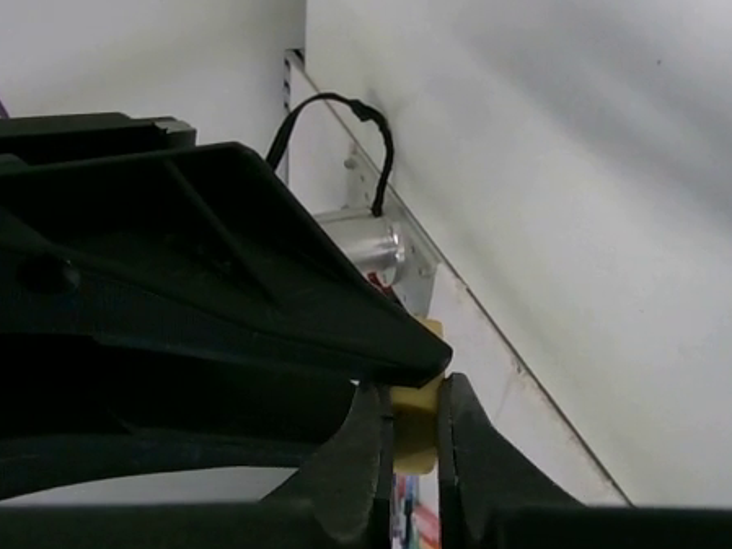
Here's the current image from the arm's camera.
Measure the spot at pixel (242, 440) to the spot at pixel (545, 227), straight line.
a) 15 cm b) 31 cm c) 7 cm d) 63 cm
b
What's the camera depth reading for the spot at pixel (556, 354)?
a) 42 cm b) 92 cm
a
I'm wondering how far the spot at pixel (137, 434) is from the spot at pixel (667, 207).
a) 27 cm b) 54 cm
a
